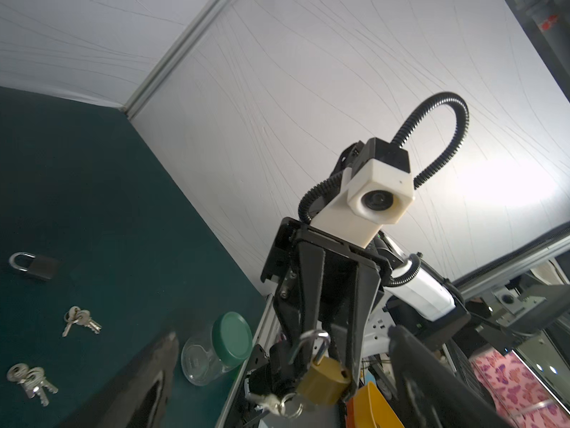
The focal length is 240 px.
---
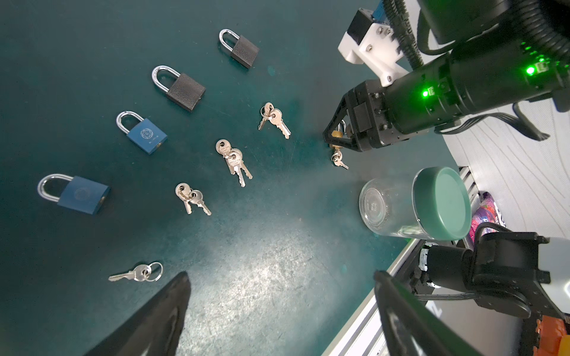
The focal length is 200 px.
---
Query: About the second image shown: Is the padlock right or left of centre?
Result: left
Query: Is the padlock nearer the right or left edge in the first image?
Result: left
